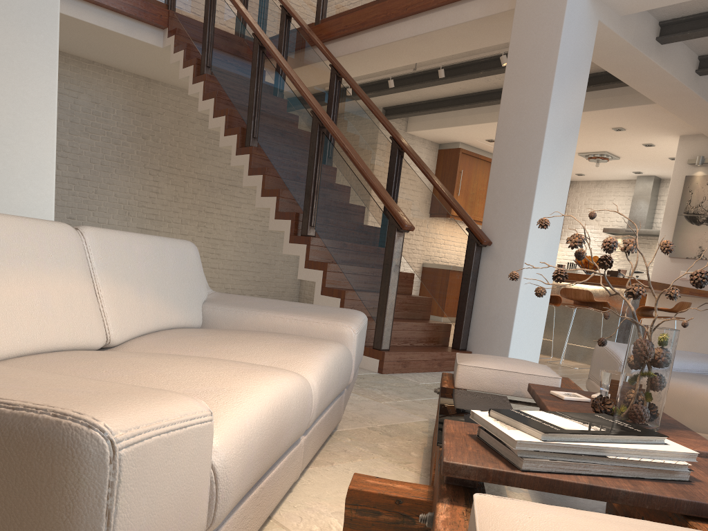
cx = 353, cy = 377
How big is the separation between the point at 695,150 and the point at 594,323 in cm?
303

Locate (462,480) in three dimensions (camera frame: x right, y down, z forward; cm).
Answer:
(22, 21, 125)

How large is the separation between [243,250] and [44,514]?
9195 millimetres

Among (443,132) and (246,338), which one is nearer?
(246,338)

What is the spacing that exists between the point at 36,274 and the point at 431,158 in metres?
8.91

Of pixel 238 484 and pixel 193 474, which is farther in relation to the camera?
pixel 238 484

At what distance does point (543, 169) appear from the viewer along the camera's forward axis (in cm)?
445

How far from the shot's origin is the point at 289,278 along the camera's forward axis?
33.5 feet

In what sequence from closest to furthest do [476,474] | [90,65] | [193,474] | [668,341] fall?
[193,474], [476,474], [668,341], [90,65]

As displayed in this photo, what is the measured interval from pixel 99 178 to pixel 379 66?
156 inches

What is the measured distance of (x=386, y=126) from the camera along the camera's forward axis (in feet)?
17.8

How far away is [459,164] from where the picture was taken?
9.44 metres

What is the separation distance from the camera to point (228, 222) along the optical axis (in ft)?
30.4

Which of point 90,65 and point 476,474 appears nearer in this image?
point 476,474

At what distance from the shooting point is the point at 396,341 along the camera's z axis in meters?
4.68

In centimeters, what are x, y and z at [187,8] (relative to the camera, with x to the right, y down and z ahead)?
(-177, -391, 639)

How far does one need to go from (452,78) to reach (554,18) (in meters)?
2.56

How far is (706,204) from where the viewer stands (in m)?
7.36

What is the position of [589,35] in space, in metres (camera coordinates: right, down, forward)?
(1.74, -2.54, 4.47)

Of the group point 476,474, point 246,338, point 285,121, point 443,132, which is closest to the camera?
point 476,474

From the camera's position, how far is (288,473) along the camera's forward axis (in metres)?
1.74

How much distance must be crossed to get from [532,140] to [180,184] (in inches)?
226

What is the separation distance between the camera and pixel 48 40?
224cm
